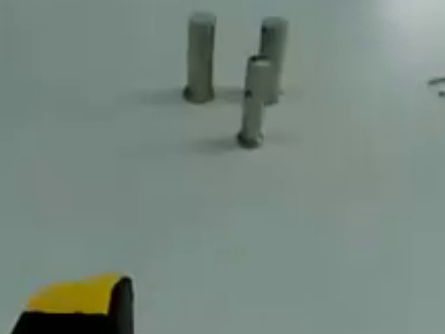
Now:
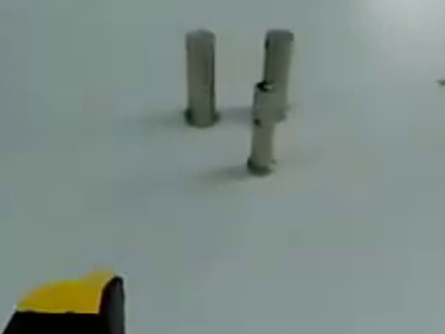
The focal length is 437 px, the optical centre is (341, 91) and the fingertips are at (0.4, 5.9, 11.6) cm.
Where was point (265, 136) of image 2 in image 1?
[256, 111]
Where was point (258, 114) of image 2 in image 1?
[249, 86]
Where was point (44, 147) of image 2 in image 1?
[50, 120]
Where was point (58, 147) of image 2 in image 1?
[63, 120]
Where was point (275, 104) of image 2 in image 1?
[268, 84]
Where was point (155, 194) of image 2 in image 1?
[151, 163]
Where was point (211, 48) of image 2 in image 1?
[210, 29]
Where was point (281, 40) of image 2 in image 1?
[277, 27]
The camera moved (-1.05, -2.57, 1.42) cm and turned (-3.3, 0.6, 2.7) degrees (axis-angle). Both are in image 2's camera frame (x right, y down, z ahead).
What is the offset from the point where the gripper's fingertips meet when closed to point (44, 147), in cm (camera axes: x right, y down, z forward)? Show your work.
Same point in image 1: (50, 120)
Lens distortion: too large to triangulate
Estimated depth ≈ 24.4 cm
Right of the camera ≈ -20.2 cm
Down from the camera ≈ 3.8 cm
From the fingertips = (right, down, depth) - fingertips = (-20.2, 3.8, 24.4) - (0.4, 5.9, 11.6) = (-20.6, -2.1, 12.8) cm
Between the fingers? no
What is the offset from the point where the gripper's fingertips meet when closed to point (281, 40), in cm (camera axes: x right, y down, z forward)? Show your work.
Same point in image 1: (277, 27)
Lens distortion: small
Without the rotation = (277, 27) rotated by (3.3, -0.6, -2.7) degrees = (268, 4)
Disparity in y = 4 - 40 = -36 px
Pixels from centre = 4 - 91 = -87 px
Depth = (focal length × move down - pixels from centre × move ahead) / disparity = (437 × (-2.57) - (-87) × 1.42) / (-36) = (-1123.09 - (-123.54)) / (-36) = -999.55 / (-36) = 27.8 cm
Right of the camera = (x - centre x) × depth / focal length = (281 - 341) × 27.8 / 437 = -3.8 cm
Down from the camera = (y - centre y) × depth / focal length = (40 - 91) × 27.8 / 437 = -3.2 cm
From the fingertips = (right, down, depth) - fingertips = (-3.8, -3.2, 27.8) - (0.4, 5.9, 11.6) = (-4.2, -9.1, 16.2) cm
Between the fingers? no
